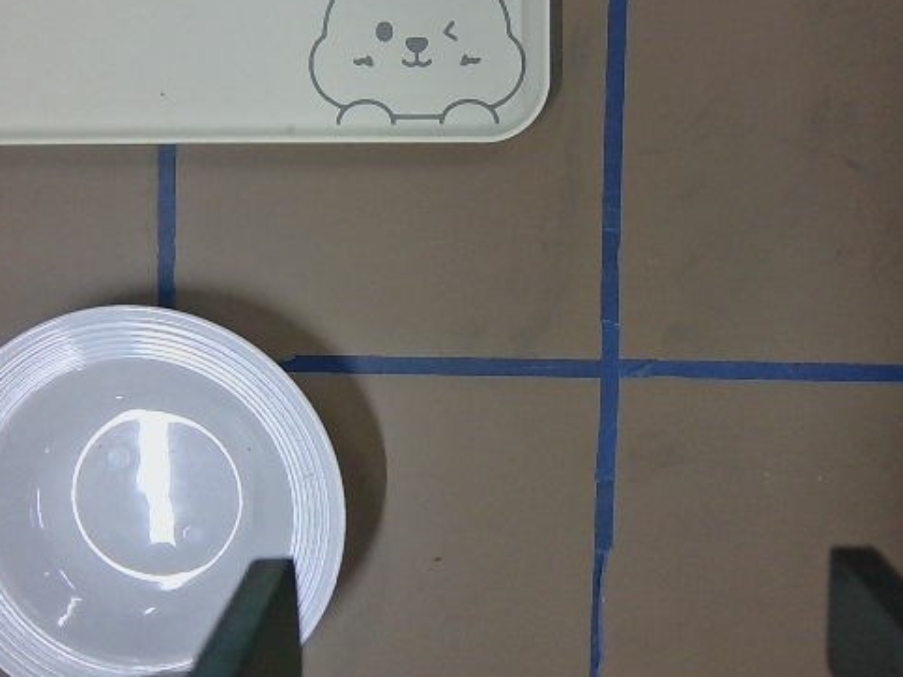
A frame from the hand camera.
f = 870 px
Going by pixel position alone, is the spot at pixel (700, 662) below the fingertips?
Yes
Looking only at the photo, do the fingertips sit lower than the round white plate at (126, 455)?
Yes
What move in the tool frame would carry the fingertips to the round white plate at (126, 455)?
Left by 8.4 inches / down by 3.4 inches / forward by 12.1 inches
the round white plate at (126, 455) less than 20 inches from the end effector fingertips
Yes
